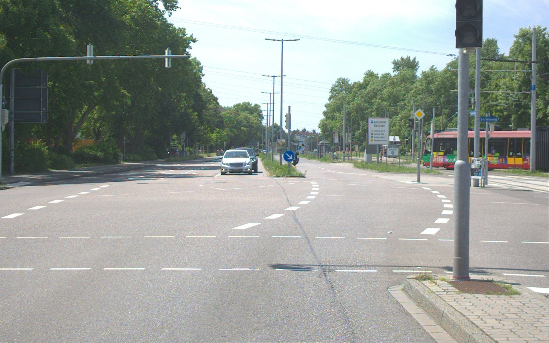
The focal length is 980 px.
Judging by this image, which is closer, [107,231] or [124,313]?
[124,313]

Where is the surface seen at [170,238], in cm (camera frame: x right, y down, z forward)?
(-167, 114, 1609)

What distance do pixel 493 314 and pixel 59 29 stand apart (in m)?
40.3

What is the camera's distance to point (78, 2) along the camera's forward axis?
52.4 meters

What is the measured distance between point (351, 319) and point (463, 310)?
989mm

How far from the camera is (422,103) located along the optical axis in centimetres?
4664

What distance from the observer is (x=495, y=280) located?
33.9 feet

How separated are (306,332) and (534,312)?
1994mm

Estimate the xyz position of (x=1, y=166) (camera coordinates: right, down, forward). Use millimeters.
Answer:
(-13778, -85, 49820)

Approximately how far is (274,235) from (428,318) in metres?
7.89

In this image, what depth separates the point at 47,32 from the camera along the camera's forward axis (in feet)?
148

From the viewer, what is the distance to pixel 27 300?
9.68 meters

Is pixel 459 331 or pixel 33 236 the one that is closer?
pixel 459 331

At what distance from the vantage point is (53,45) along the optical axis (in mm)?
45360

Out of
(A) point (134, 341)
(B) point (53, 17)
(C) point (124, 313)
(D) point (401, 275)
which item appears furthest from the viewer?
(B) point (53, 17)

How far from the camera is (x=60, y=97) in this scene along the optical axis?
58.5 m

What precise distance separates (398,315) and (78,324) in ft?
9.27

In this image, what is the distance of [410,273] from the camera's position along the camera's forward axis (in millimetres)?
11960

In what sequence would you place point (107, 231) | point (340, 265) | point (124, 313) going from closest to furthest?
point (124, 313)
point (340, 265)
point (107, 231)

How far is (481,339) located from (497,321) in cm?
66

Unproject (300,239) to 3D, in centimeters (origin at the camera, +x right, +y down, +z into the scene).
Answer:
(45, 116, 1604)

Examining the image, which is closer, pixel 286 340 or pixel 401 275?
pixel 286 340

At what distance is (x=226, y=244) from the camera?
1506 centimetres
